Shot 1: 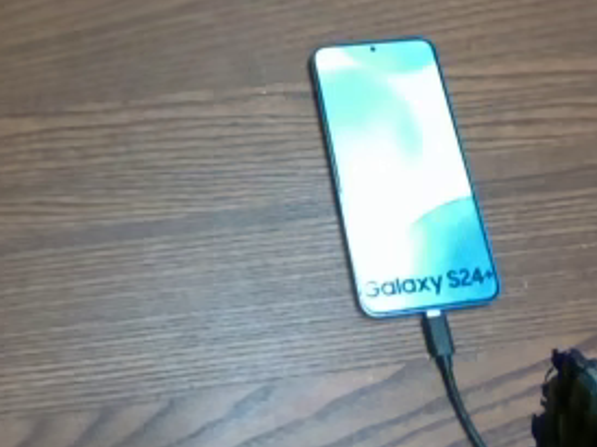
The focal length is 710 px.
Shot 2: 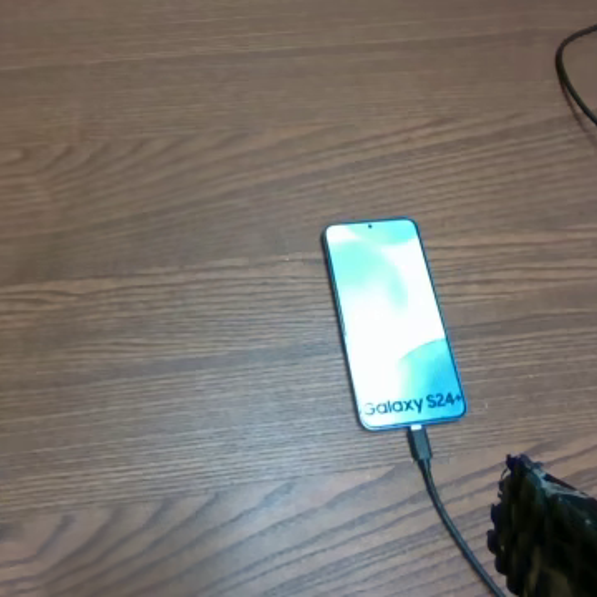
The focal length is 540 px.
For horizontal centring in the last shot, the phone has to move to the left.
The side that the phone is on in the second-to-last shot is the right.
